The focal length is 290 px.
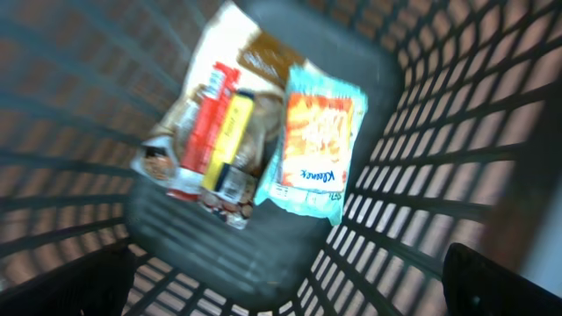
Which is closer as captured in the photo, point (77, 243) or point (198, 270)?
point (77, 243)

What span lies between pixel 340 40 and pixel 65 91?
0.984 feet

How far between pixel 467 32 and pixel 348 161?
158 millimetres

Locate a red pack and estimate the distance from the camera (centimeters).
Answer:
[206,118], 31.6 centimeters

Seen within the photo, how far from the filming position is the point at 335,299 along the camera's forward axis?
238 millimetres

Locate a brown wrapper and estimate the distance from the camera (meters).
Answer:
[264, 61], 0.324 meters

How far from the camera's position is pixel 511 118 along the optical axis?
0.161 meters

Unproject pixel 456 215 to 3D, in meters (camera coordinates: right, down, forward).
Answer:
(0.100, 0.033, 0.163)

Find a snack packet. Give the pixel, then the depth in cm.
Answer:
(316, 145), 22.3 cm

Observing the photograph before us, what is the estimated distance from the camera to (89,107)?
22.5cm

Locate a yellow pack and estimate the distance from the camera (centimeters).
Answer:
(230, 132), 31.5 centimeters

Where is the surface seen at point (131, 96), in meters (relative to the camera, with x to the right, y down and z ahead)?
(-0.140, -0.058, 0.263)

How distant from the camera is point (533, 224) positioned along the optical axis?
12.0 cm

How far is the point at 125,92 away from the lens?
0.252 m

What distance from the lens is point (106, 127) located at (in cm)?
25.4

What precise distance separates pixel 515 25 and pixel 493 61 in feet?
0.082

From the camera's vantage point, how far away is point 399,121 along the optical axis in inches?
12.38

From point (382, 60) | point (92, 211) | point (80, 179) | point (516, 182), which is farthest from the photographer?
point (382, 60)

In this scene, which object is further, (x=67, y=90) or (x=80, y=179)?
(x=80, y=179)

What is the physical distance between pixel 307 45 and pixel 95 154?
0.270 meters

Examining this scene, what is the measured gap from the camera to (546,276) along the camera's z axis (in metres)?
0.107
